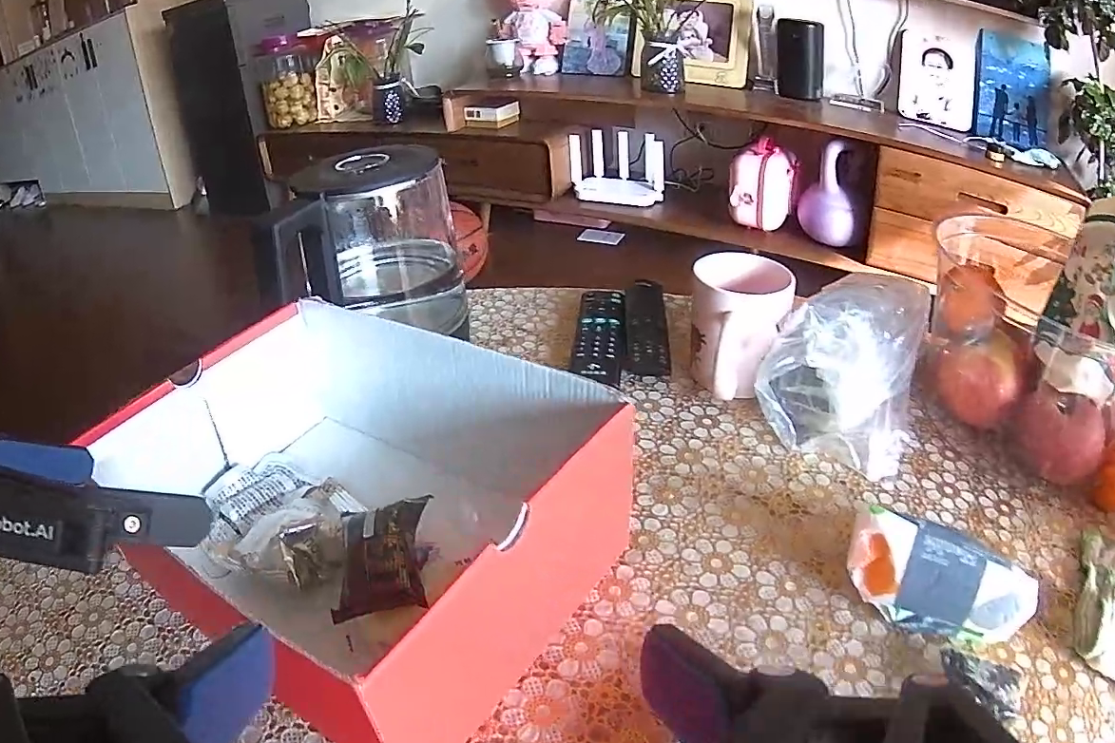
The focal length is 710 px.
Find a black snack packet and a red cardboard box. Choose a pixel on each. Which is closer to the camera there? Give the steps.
Black snack packet: at (382, 577), depth: about 35.4 cm
Red cardboard box: at (520, 452), depth: about 44.5 cm
Compare the depths: 35.4 < 44.5
Closer: black snack packet
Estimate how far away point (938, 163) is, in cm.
115.5
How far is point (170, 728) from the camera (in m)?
0.076
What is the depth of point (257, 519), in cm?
47.2
